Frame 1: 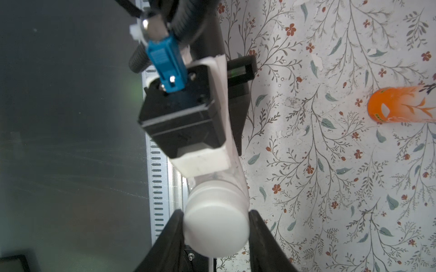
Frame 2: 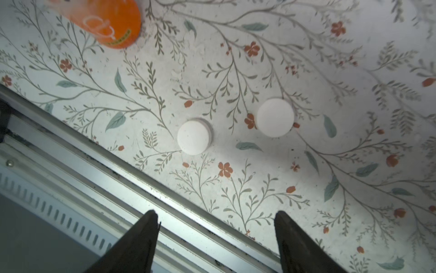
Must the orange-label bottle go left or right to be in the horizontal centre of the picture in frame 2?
right
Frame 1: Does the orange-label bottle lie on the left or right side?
right
